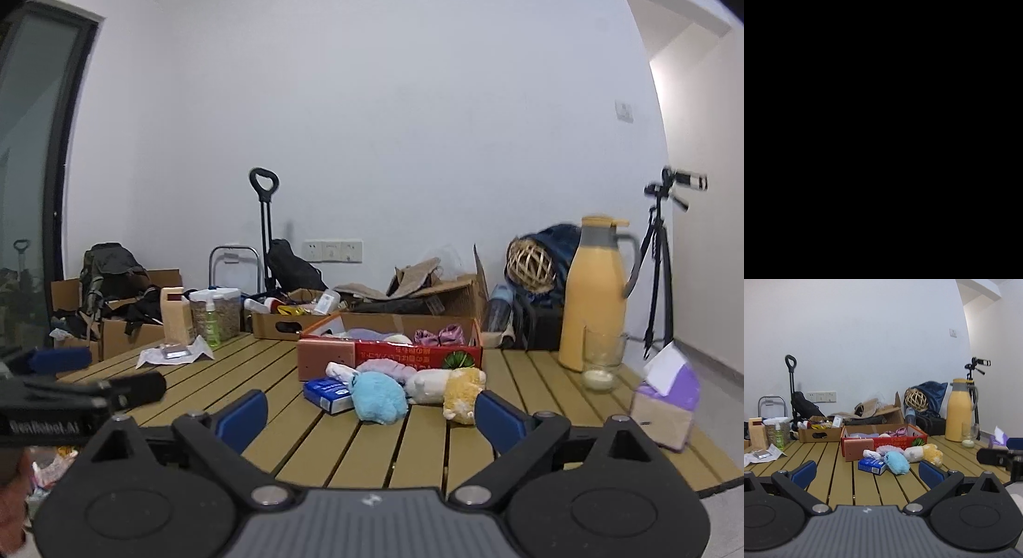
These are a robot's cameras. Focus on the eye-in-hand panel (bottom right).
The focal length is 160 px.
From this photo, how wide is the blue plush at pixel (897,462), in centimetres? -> My estimate is 8.4 cm.
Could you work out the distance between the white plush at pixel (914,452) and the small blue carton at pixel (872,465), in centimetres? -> They're about 14.8 cm apart.
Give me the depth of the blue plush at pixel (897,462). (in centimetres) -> Close to 43.3 cm.
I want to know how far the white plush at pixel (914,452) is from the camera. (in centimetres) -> Its depth is about 49.1 cm.
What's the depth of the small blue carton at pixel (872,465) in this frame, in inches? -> The depth is 17.1 in.
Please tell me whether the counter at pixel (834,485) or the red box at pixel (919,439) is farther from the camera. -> My answer is the red box.
